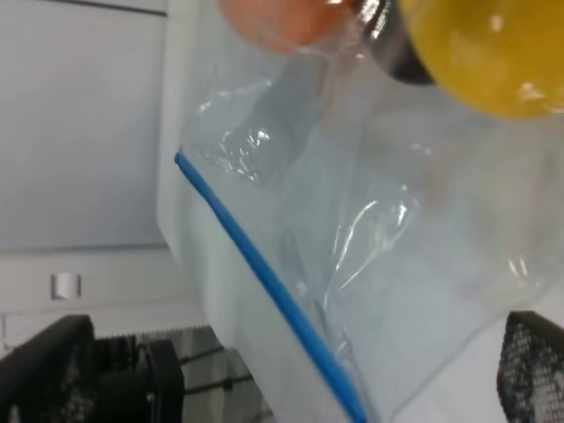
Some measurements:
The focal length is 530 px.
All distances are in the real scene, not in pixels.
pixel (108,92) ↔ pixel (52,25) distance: 116mm
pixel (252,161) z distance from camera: 474mm
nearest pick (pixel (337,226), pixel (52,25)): pixel (337,226)
